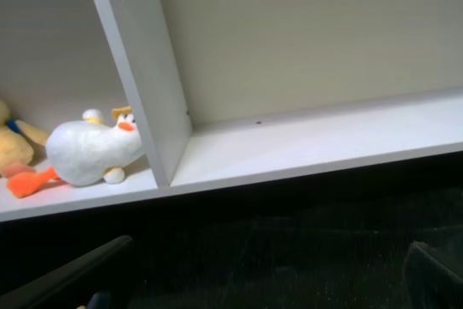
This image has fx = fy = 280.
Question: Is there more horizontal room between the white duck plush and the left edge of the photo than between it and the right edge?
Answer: No.

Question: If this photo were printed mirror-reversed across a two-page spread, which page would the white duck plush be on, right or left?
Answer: Right.

